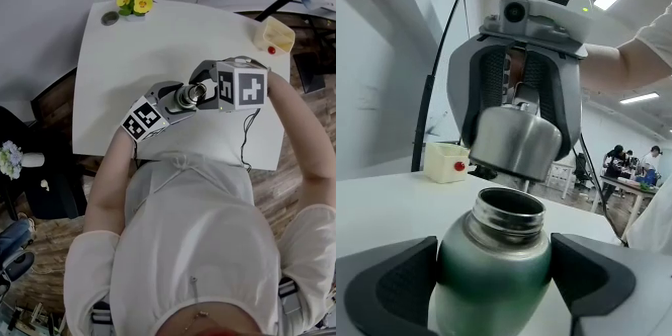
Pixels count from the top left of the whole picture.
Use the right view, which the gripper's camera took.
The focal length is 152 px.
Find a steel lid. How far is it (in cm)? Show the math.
Pixel: (515, 139)
Edge pixels: (506, 172), (526, 112)
Apparent span = √((526 − 506)² + (172 − 112)²) = 63 px
Actual span ≈ 3.1 cm
Depth = focal length × actual span ÷ apparent span = 152 × 3.1 ÷ 63 = 7.5 cm
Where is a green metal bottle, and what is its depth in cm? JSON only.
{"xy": [490, 290], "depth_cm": 6.7}
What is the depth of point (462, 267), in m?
0.073
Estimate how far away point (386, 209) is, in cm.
23.5
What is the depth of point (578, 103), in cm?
10.1
